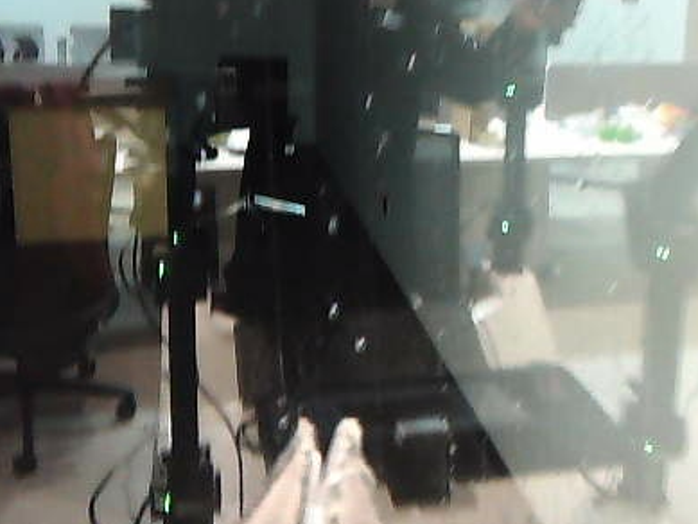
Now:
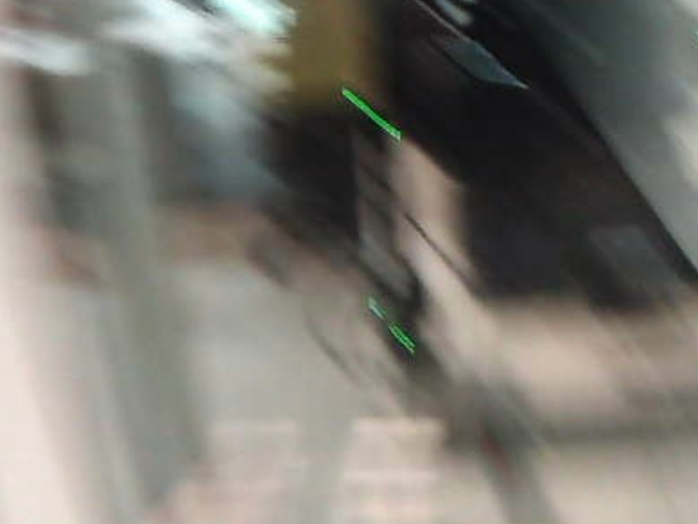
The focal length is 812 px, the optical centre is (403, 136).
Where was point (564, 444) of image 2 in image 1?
out of view
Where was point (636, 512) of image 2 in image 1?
out of view
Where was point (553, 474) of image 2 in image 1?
out of view
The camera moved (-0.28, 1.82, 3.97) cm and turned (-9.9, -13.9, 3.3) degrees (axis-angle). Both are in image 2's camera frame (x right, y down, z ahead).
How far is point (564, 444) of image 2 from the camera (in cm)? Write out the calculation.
In image 1: out of view, so can't triangulate
Estimated depth ≈ 97.3 cm
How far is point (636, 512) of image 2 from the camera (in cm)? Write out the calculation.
In image 1: out of view, so can't triangulate
Estimated depth ≈ 86.9 cm
